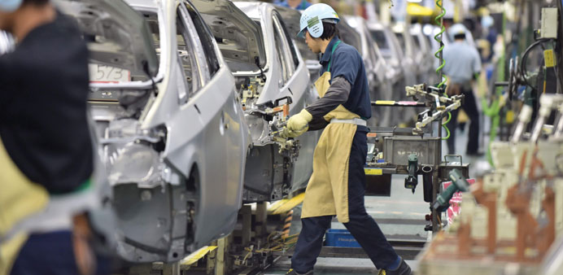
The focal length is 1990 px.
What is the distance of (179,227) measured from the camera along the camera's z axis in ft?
36.5

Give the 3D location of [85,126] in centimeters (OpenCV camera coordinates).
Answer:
(-65, -4, 660)

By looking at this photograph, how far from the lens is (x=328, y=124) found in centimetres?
1388

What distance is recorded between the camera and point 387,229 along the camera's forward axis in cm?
1876

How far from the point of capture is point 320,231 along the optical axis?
13.4 metres

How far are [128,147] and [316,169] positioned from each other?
10.6ft

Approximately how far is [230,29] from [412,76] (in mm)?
20819

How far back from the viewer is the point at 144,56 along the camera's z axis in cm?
1112

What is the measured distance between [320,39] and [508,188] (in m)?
5.93

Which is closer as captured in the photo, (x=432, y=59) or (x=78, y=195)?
(x=78, y=195)

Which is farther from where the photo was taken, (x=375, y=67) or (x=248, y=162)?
(x=375, y=67)

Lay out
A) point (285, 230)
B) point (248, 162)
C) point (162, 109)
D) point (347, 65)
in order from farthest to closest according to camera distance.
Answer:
point (285, 230), point (248, 162), point (347, 65), point (162, 109)

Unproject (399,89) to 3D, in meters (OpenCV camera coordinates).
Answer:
(1.97, -0.79, 33.14)

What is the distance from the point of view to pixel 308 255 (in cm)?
1328

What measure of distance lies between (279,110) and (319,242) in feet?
7.44

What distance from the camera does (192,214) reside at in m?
11.3

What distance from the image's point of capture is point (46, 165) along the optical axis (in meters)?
6.36

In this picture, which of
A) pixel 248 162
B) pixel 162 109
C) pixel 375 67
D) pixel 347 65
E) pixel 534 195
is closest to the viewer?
pixel 534 195

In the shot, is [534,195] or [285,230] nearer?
[534,195]

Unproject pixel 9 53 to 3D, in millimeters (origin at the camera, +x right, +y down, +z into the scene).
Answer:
(-867, -268, 6326)

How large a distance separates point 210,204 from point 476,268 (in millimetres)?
5017

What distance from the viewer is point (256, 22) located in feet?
57.6

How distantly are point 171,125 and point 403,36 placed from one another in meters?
30.3
